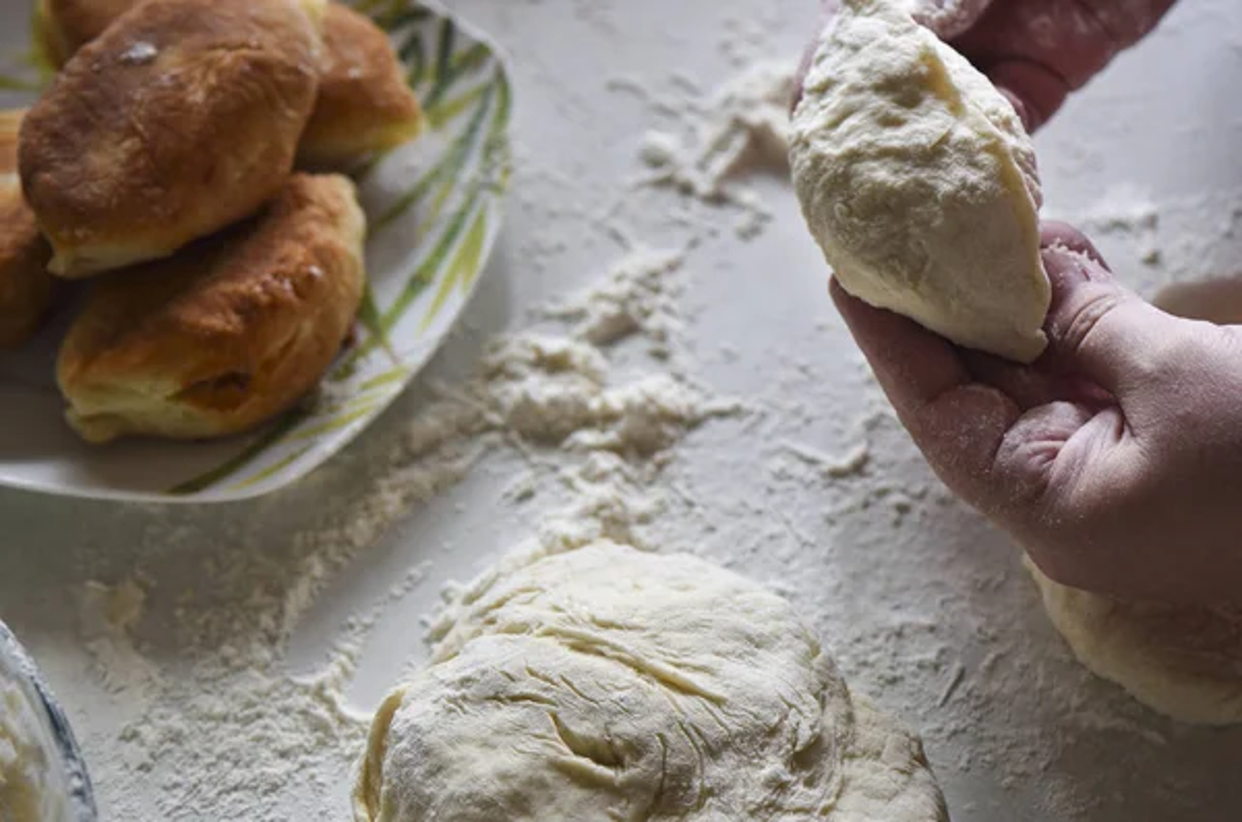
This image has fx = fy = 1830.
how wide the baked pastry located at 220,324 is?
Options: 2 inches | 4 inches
2 inches
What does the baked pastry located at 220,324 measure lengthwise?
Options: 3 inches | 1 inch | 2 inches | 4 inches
4 inches
